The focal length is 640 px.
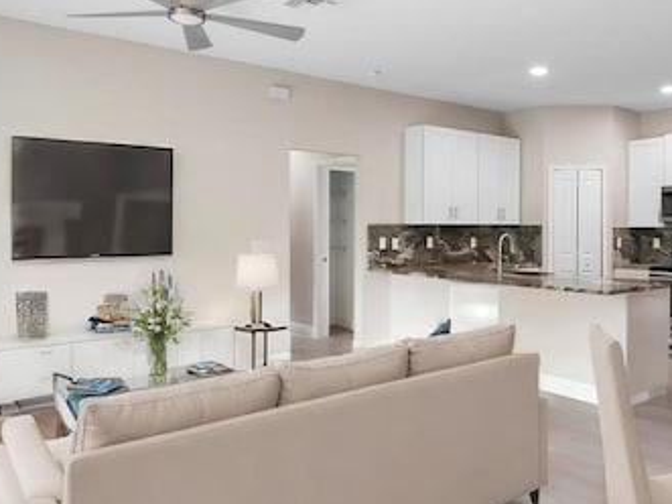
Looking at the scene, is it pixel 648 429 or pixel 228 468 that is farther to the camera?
pixel 648 429

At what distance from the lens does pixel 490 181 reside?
7.61 meters

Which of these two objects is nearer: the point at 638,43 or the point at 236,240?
the point at 638,43

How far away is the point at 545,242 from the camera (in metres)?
7.73

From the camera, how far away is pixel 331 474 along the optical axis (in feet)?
7.54

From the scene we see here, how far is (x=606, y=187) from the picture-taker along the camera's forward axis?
7.30 m

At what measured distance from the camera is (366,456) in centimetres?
239

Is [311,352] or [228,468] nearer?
[228,468]

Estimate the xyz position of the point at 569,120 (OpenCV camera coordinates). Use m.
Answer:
(2.85, -1.59, 7.46)

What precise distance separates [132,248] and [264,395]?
3.50 m

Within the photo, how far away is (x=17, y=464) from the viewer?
7.22ft

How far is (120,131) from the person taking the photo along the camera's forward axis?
5387 mm

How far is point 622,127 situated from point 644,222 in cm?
120

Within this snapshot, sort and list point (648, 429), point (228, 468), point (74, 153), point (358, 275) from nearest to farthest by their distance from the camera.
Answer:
point (228, 468), point (648, 429), point (74, 153), point (358, 275)

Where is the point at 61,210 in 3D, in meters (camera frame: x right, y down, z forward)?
(-2.02, -0.32, 5.15)

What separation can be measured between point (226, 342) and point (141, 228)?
1.15 metres

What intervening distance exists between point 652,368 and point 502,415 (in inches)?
103

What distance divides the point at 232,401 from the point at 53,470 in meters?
0.55

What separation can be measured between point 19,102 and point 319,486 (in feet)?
13.0

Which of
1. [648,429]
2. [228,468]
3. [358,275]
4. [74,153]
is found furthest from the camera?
[358,275]

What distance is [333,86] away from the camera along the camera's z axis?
21.5 ft

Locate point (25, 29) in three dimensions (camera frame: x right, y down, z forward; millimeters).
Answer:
(-2213, -1619, 4962)

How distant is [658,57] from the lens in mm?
5116
